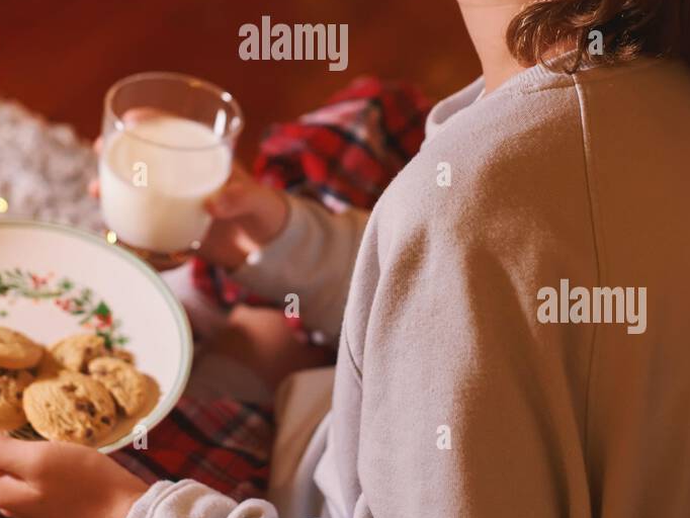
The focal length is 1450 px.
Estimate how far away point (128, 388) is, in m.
1.174
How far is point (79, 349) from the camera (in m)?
1.203
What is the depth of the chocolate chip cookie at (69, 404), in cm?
113.9
